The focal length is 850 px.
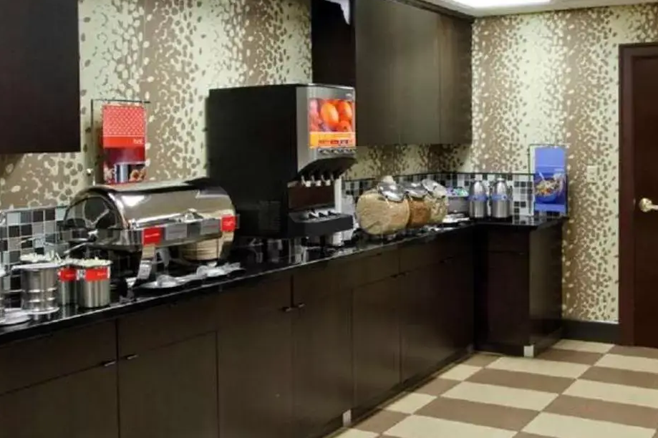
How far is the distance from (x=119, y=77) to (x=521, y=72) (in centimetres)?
335

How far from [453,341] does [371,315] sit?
3.80 feet

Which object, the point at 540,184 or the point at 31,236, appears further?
the point at 540,184

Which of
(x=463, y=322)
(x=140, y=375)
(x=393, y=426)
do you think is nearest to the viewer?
(x=140, y=375)

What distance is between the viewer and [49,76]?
11.1 ft

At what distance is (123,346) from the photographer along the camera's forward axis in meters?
3.17

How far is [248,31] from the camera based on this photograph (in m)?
4.95

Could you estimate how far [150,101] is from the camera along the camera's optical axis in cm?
433

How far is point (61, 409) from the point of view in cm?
296

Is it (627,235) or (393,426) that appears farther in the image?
(627,235)

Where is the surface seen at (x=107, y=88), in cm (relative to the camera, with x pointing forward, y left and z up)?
(410, 99, 59)

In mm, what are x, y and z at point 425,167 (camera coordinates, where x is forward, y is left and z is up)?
(6501, -761, 398)

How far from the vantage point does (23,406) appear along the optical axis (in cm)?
284

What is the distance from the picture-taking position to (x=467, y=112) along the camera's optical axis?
6.57 metres

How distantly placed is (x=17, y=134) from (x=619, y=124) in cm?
423

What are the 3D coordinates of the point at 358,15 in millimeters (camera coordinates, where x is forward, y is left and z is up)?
(5318, -203, 1259)

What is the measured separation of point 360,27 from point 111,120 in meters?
1.90

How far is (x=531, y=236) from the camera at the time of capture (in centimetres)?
571

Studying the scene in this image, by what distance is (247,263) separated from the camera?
4102mm

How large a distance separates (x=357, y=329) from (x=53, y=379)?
193 centimetres

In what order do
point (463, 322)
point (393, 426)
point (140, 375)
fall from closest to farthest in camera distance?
point (140, 375) < point (393, 426) < point (463, 322)

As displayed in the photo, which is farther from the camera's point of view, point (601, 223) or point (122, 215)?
point (601, 223)

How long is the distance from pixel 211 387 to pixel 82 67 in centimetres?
153
